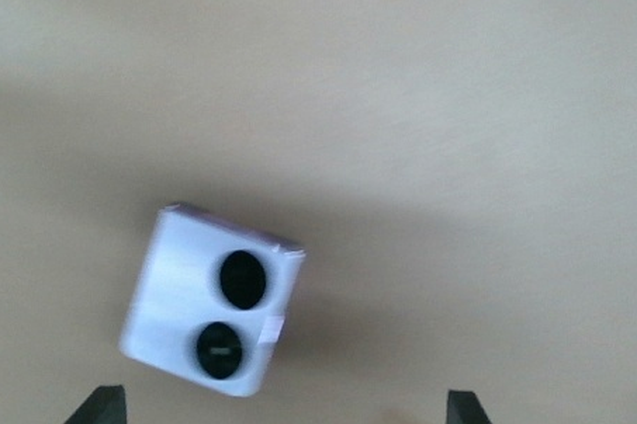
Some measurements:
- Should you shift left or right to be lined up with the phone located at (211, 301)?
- Hmm, left.
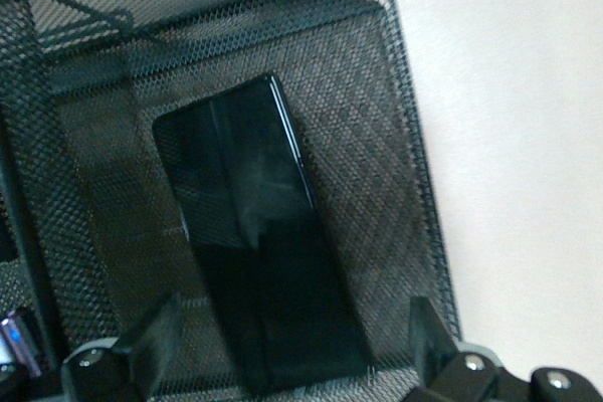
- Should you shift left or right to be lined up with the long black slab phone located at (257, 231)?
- Hmm, left.
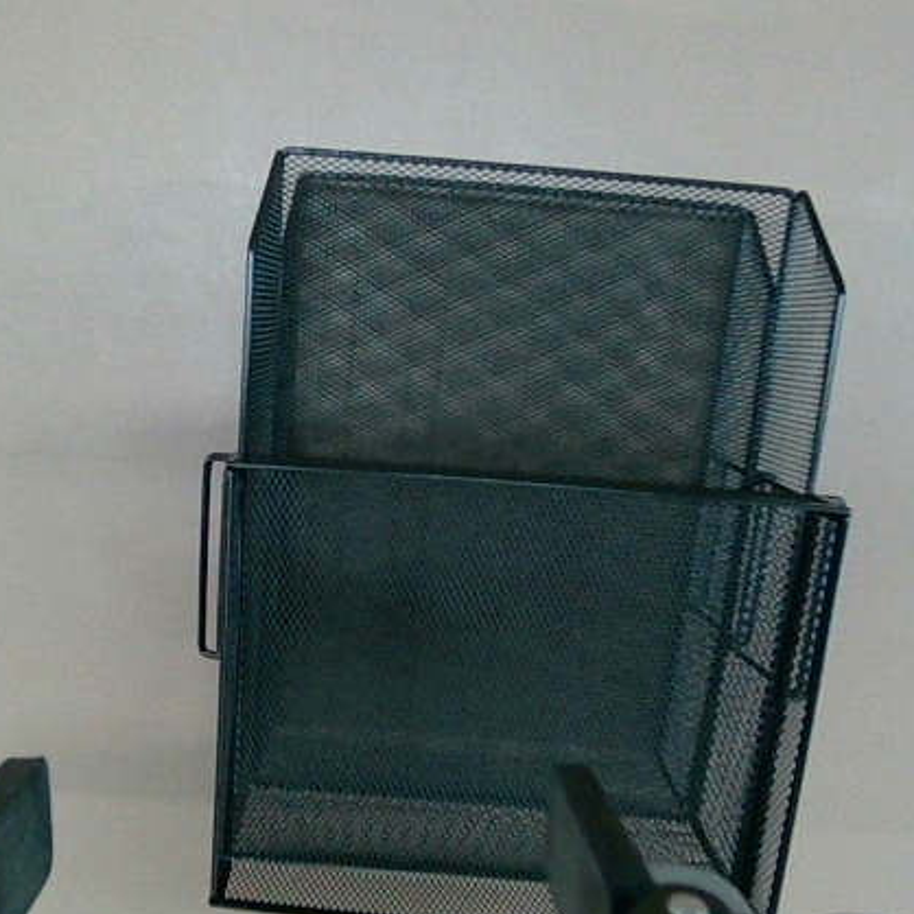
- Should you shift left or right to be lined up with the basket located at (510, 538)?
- Hmm, right.
